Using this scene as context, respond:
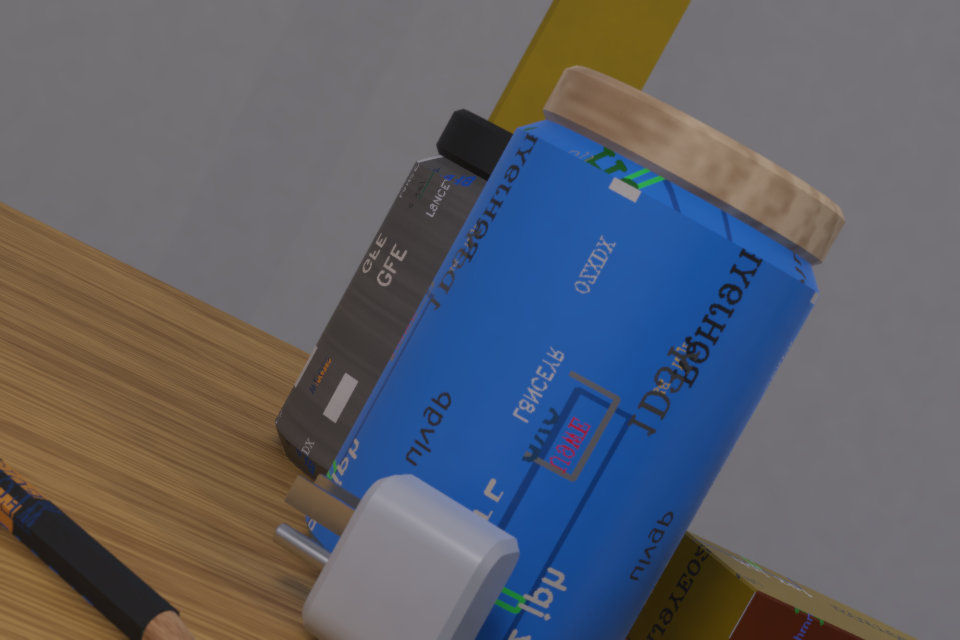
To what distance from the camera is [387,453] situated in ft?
1.36

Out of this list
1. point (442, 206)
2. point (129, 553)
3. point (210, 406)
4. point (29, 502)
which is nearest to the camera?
point (29, 502)

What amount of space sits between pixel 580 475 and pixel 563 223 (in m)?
0.06

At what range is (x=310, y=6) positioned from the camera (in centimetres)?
398.0

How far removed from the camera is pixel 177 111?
3.92 m

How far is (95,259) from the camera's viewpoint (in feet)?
2.23

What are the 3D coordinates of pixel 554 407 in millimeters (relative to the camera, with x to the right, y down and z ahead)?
(17, 19, 399)

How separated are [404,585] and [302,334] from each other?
12.760 feet

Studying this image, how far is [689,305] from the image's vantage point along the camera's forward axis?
398mm

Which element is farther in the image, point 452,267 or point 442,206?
point 442,206

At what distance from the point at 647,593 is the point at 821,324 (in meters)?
4.58

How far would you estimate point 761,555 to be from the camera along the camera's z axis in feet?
16.70

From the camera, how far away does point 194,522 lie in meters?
0.41

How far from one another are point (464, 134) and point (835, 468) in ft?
15.53

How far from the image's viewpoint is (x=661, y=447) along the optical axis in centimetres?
40.5

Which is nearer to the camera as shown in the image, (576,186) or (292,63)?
(576,186)

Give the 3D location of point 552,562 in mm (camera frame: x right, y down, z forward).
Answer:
(16, 54, 404)
